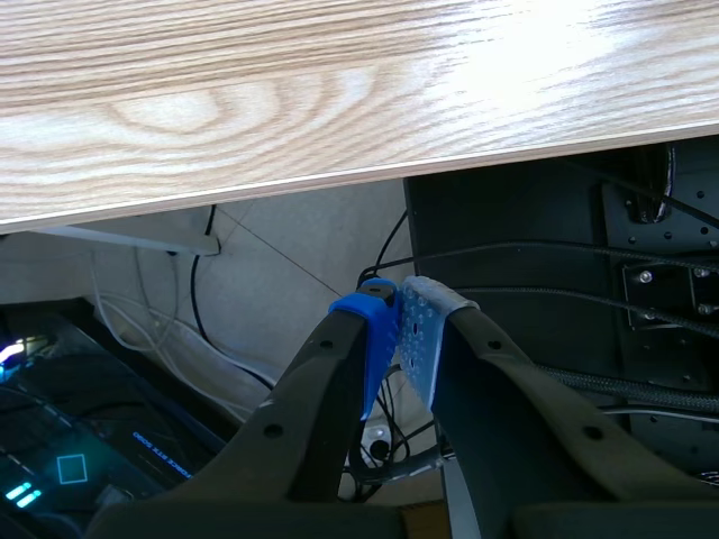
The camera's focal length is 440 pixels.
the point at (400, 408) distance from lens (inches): 35.1
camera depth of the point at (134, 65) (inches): 5.7
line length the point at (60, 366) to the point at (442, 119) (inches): 35.3
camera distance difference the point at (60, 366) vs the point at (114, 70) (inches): 25.7
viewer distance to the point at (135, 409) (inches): 31.4
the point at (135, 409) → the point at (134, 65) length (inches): 31.4
